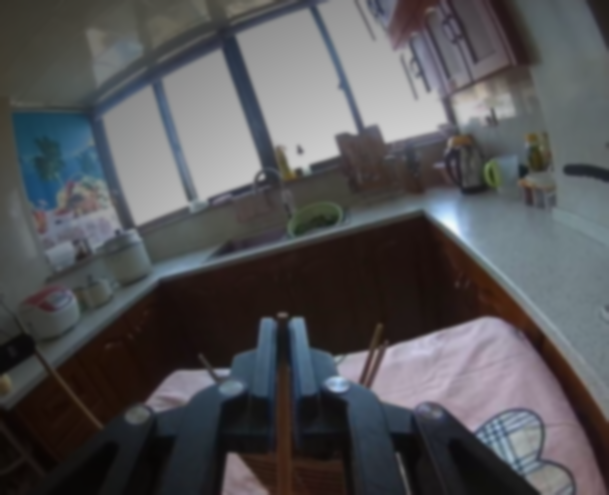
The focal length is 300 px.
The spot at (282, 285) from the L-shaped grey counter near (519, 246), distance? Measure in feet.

roughly 3 feet

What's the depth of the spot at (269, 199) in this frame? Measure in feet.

roughly 6 feet

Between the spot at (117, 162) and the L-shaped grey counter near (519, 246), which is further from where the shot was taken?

the spot at (117, 162)

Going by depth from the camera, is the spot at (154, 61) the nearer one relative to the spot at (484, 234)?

no

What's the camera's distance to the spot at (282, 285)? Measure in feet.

roughly 4 feet

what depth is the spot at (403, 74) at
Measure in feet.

roughly 5 feet

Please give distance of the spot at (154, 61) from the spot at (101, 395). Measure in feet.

roughly 7 feet

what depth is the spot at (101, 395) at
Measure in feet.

roughly 3 feet

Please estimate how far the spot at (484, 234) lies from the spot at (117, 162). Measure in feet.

roughly 8 feet

